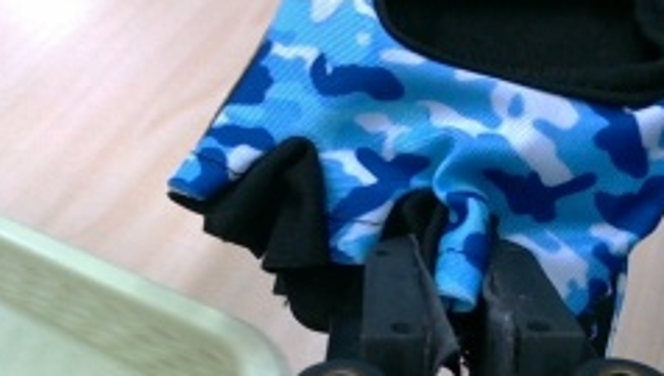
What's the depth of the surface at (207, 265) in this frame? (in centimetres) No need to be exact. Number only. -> 24
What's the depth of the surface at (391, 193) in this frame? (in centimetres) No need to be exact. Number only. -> 10
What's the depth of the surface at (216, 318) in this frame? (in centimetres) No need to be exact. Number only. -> 13
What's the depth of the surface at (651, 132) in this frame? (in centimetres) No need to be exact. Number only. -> 9
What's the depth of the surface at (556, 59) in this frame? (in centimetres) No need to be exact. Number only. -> 10
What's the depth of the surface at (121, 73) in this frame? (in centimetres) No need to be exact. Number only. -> 34
